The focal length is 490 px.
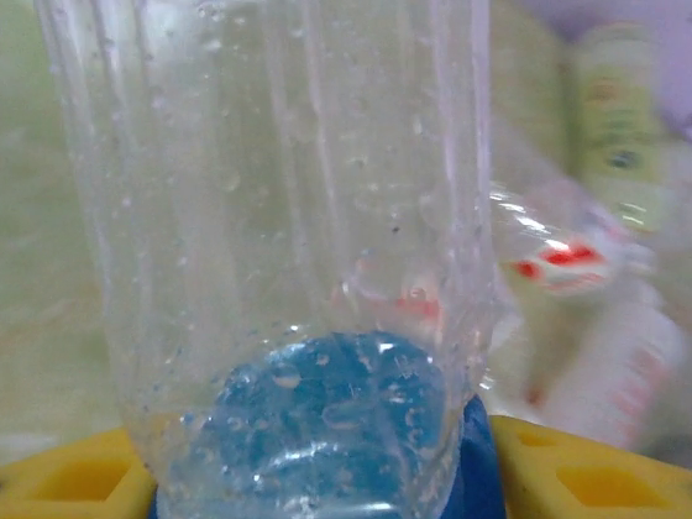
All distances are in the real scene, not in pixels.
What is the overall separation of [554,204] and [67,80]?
10.98 inches

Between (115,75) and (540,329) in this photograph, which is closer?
(115,75)

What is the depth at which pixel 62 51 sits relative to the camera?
8.89 inches

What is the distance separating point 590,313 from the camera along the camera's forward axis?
0.391 metres

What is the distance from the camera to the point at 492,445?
0.076 m

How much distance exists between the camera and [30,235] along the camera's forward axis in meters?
0.206

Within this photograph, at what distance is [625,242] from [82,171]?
13.17 inches

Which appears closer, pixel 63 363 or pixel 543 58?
pixel 63 363

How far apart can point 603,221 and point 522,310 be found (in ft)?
0.269

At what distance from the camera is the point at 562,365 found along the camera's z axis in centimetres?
36.3

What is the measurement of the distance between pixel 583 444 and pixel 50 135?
0.240 m

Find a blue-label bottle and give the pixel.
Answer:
[277,181]

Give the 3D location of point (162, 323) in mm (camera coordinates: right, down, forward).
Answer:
(-86, 30, 225)

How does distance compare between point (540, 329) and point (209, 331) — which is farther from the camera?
point (540, 329)

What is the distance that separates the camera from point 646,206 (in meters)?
0.372

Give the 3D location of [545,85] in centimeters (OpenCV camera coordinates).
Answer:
(17.9, -15.6, 43.5)

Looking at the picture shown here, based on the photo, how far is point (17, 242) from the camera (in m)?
0.203

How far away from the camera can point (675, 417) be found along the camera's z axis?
42.4 centimetres
